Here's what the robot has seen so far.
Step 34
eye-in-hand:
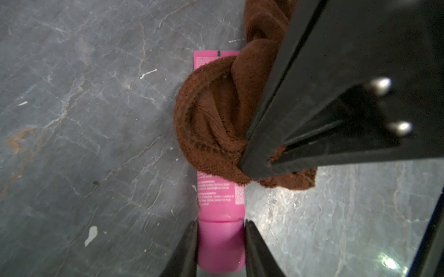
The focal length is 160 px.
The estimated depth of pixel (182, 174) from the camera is 11.6 centimetres.
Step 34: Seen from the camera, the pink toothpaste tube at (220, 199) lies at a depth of 8.7 centimetres.
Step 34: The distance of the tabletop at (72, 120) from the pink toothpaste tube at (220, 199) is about 12.3 centimetres.
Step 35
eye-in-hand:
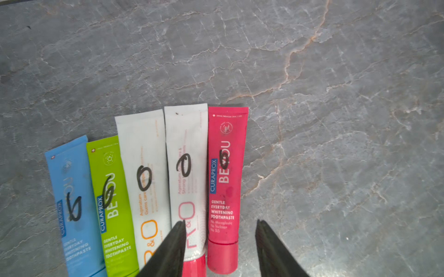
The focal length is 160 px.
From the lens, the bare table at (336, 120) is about 18.5 centimetres away.
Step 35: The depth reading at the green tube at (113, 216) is 14.6 centimetres.
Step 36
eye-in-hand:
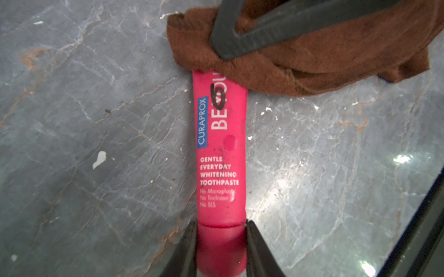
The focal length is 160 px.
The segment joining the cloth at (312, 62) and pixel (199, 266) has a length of 11.7 centimetres.
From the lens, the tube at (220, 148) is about 8.7 centimetres away.
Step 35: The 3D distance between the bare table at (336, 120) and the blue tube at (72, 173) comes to 29.8 centimetres.
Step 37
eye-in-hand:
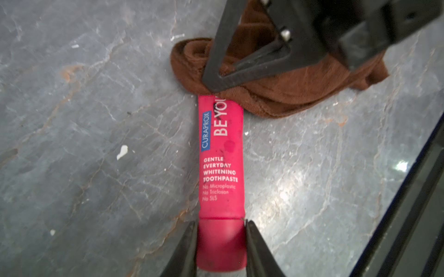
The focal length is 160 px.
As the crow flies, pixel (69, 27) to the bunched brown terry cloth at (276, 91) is 19.6 centimetres.
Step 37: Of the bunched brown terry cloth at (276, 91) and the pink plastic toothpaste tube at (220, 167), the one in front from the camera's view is the pink plastic toothpaste tube.
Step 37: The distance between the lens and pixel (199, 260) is 8.2 centimetres.
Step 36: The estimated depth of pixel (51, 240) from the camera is 9.1 centimetres.
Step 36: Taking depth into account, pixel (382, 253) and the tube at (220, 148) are 14.8 centimetres apart.
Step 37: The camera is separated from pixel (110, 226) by 11.1 centimetres.
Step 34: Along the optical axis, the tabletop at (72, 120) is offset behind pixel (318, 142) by 4.0 centimetres.
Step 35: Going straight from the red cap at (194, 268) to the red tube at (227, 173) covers 8.1 centimetres.
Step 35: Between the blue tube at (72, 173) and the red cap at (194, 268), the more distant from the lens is the blue tube.
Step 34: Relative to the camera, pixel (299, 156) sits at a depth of 7.7 centimetres.
